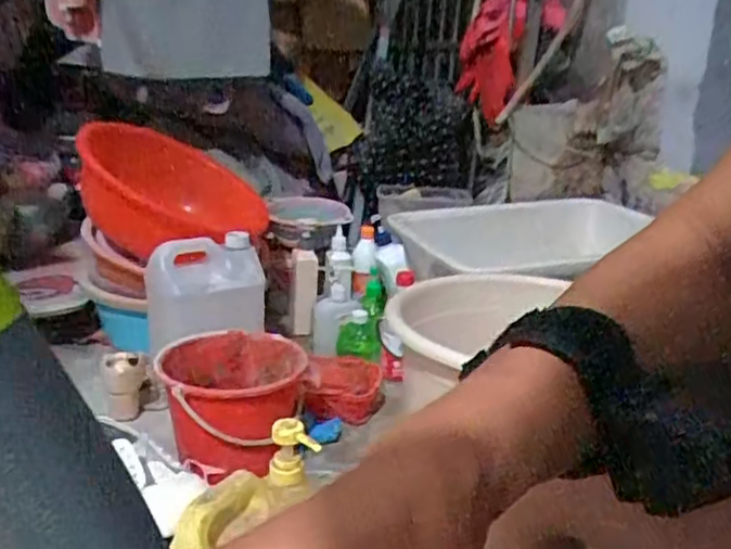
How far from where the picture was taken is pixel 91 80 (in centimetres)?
161.4

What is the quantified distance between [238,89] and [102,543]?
4.363ft

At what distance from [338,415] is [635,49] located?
116.3cm

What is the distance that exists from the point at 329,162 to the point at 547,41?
66.5cm

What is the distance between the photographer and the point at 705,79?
1794mm

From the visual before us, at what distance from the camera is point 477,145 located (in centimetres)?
181.5

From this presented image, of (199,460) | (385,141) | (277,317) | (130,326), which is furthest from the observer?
(385,141)

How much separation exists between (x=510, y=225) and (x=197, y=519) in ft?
3.918

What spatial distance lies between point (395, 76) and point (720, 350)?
5.356 feet

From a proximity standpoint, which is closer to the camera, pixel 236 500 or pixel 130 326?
pixel 236 500

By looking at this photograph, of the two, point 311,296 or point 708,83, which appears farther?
point 708,83

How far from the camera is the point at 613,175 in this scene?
1.708 metres

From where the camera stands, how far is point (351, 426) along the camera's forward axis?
109.1cm

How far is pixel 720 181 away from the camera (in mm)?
313

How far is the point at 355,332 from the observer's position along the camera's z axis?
1230mm

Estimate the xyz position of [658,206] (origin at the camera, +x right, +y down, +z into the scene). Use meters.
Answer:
(0.717, -0.166, 1.709)

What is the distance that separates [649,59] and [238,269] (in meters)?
1.151

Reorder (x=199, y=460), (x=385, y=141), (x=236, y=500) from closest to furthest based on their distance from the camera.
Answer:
(x=236, y=500) < (x=199, y=460) < (x=385, y=141)

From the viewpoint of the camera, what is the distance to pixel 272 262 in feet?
4.573

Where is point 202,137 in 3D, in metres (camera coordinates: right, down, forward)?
(-0.367, -0.309, 1.573)

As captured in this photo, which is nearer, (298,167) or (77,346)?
(77,346)

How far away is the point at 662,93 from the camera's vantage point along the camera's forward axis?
166.9 centimetres

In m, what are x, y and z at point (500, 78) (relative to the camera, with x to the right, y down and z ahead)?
(0.349, -0.506, 1.807)
